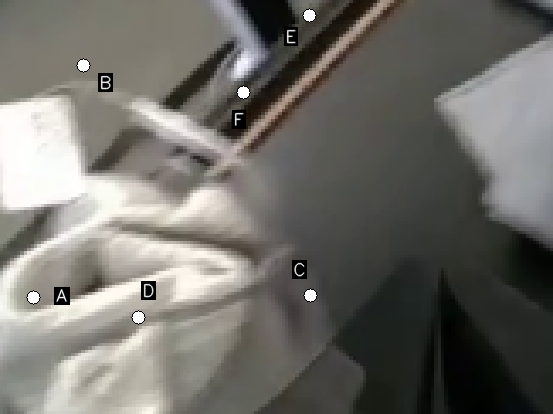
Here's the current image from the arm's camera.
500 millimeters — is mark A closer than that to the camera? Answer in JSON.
{"answer": true}

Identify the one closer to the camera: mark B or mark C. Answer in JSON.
{"answer": "mark C"}

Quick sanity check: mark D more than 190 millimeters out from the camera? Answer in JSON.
{"answer": true}

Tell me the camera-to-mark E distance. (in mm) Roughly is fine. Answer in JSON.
{"answer_mm": 445}

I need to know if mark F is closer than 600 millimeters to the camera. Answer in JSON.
{"answer": true}

